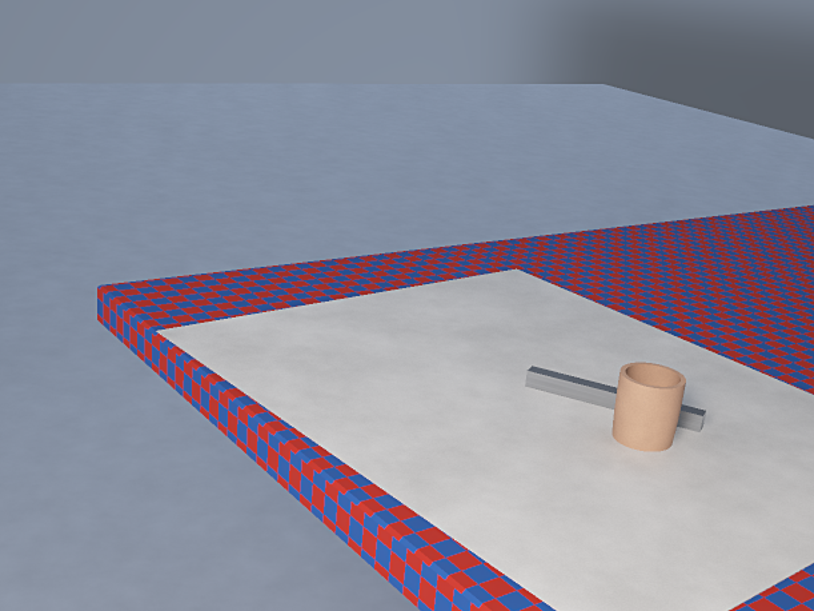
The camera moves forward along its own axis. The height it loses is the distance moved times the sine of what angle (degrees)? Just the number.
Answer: 20
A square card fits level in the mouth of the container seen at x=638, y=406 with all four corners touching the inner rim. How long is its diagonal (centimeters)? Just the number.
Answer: 3.2
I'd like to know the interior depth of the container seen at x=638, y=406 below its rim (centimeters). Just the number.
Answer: 3.2
